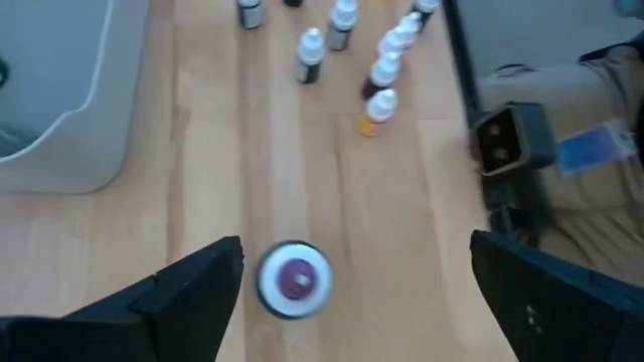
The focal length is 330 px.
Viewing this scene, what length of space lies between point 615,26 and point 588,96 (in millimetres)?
369

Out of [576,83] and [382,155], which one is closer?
[382,155]

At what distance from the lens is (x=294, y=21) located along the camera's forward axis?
278 mm

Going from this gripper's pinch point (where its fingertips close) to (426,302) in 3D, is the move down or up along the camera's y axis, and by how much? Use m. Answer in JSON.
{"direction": "down", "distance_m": 0.065}

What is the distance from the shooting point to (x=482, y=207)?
26.0 centimetres

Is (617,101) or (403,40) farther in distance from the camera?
(617,101)

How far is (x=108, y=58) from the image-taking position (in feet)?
0.614

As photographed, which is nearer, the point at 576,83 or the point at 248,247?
the point at 248,247

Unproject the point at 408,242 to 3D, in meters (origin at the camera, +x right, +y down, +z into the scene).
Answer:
(0.062, 0.043, 0.243)

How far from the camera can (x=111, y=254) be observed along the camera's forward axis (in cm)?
20.8

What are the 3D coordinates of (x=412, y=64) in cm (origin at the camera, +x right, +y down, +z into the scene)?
(7.7, -10.6, 28.7)

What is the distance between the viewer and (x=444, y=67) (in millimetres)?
291

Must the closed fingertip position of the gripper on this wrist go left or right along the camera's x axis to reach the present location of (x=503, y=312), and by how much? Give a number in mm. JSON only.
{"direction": "right", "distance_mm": 40}

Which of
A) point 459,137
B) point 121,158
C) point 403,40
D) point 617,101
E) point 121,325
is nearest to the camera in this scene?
point 121,325

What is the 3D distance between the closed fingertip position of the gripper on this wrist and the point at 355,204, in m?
0.135

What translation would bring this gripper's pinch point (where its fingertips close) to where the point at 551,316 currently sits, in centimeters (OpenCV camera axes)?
(4.2, 1.1, -3.6)

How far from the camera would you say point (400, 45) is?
23.9cm

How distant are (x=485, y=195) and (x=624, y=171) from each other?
1.585 feet

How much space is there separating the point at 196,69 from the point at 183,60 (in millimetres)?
13

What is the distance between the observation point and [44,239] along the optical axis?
0.204 metres

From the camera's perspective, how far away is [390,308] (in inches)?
8.99

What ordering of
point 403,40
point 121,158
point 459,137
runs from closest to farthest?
1. point 121,158
2. point 403,40
3. point 459,137

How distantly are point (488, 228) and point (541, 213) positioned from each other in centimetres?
3.9

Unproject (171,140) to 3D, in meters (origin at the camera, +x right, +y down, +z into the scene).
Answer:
(-0.110, -0.032, 0.234)

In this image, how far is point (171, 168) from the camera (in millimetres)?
229

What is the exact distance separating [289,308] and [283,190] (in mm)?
121

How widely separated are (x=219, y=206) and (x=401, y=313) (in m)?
0.148
